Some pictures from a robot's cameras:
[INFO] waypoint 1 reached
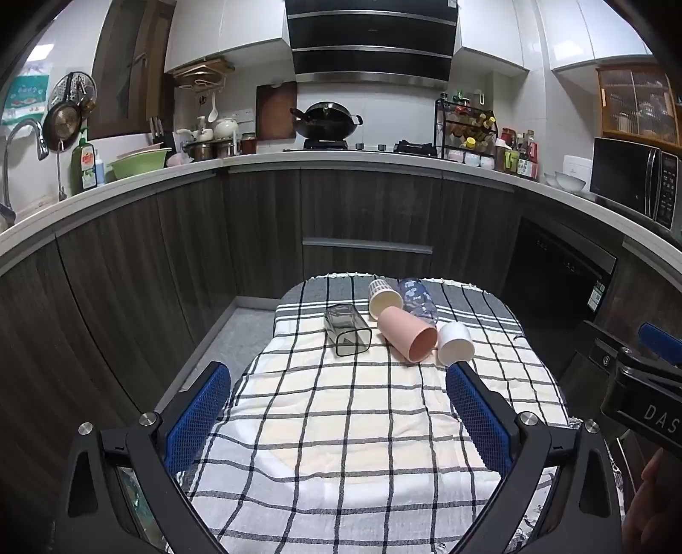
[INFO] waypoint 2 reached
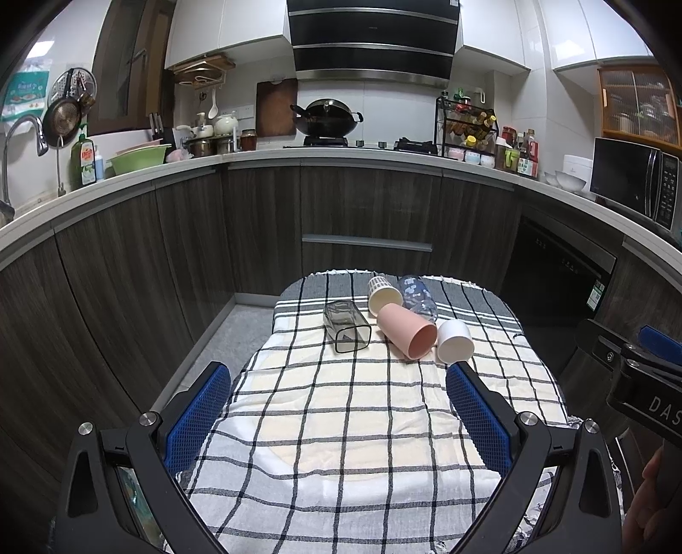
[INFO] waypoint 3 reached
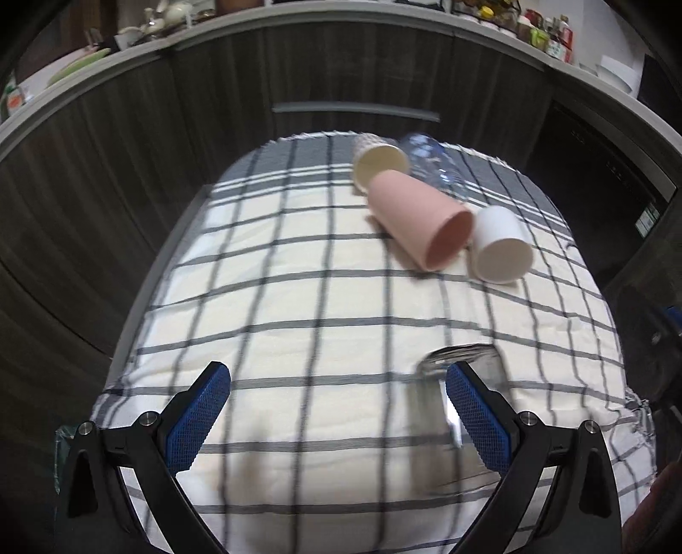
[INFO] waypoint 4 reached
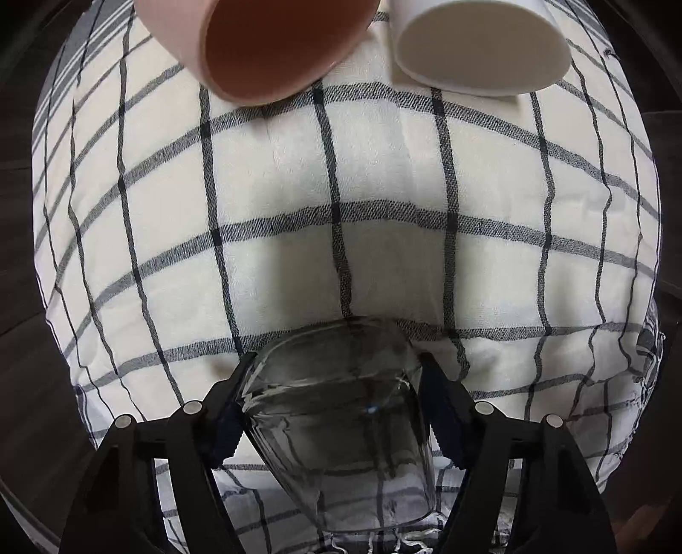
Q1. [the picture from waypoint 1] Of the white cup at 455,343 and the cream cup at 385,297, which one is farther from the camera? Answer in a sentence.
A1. Comparing how far the cream cup at 385,297 and the white cup at 455,343 are from the camera, the farther is the cream cup.

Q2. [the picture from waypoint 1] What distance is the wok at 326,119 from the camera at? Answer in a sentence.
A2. The distance between the lens and the wok at 326,119 is 100.6 cm.

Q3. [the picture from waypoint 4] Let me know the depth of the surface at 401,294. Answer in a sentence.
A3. From the look of it, the surface at 401,294 is 10.7 cm from the camera.

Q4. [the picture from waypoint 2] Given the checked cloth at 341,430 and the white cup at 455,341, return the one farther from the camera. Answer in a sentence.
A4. Depth comparison of the checked cloth at 341,430 and the white cup at 455,341: the farther is the white cup.

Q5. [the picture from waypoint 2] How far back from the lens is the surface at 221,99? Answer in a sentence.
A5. The distance between the lens and the surface at 221,99 is 123.8 cm.

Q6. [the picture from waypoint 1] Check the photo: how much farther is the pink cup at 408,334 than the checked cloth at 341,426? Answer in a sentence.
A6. The distance from the camera to the pink cup at 408,334 exceeds that to the checked cloth at 341,426 by 9.2 cm.

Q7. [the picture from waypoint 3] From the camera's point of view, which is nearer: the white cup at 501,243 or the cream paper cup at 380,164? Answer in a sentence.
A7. Between the cream paper cup at 380,164 and the white cup at 501,243, the nearer to the camera turns out to be the white cup.

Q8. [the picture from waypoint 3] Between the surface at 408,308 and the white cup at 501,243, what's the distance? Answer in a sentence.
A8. The distance separating the surface at 408,308 and the white cup at 501,243 is roughly 10.8 cm.

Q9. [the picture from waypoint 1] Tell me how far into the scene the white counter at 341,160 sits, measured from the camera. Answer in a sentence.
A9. The camera is separated from the white counter at 341,160 by 94.1 cm.

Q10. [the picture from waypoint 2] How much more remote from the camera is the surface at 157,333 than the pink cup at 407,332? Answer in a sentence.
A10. Seen from the camera, the surface at 157,333 lies further off than the pink cup at 407,332 by about 30.4 cm.

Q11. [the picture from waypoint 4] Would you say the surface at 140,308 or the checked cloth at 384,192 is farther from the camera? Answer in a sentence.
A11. Comparing the surface at 140,308 with the checked cloth at 384,192, the object at greater depth is the surface at 140,308.

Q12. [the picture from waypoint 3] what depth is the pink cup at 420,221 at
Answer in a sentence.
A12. Measured from the camera, the pink cup at 420,221 is 21.2 cm away.

